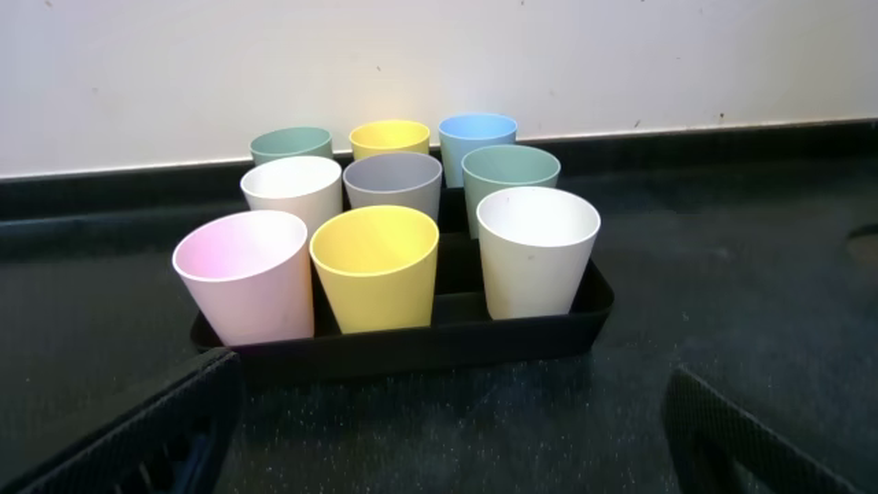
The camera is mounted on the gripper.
Q1. How broad is the white cup?
A1. Just about 6.6 cm.

Q2. Estimate the distance from the camera to the white cup.
A2. Approximately 24.8 cm.

